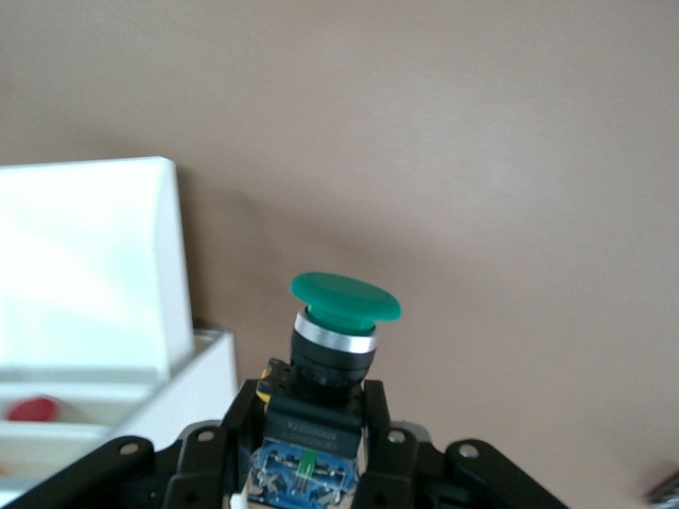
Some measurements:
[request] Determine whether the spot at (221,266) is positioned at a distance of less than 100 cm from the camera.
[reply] Yes.
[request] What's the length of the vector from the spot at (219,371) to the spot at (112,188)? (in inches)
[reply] Roughly 9 in.
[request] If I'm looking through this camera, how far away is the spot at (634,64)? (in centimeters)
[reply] Roughly 41 cm.
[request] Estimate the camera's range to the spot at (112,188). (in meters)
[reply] Roughly 0.43 m.
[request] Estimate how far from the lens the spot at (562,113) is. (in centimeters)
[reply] Roughly 43 cm.
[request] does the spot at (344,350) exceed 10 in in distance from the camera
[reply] No.
